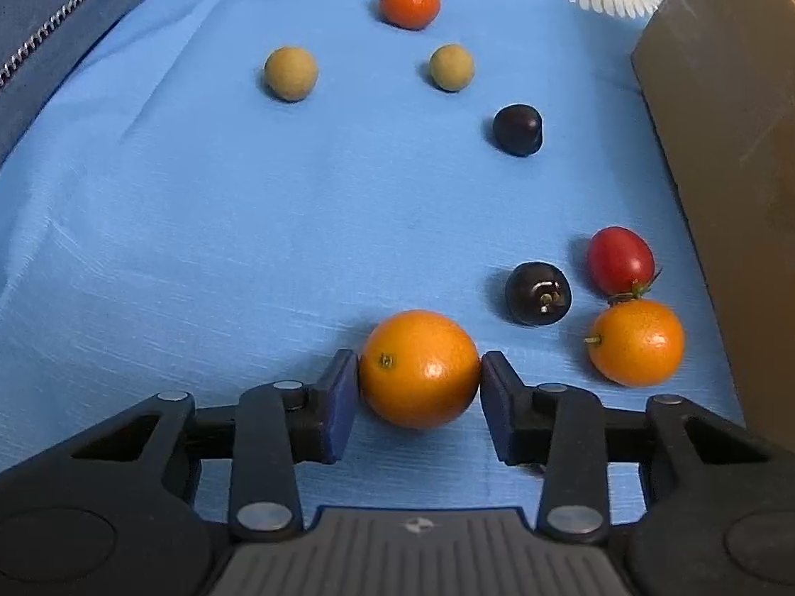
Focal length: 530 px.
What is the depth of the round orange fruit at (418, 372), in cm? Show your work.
Real size ~ 3.4 cm
Opposite edges: (411, 428), (427, 311)
Size in the image = sqrt((427 - 411)**2 + (428 - 311)**2) = 118 px
Depth = focal length * real size / size in the image = 530 * 3.4 / 118 = 15.3 cm
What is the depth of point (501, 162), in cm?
27.2
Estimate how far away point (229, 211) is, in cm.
20.9
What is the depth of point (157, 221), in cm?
19.6
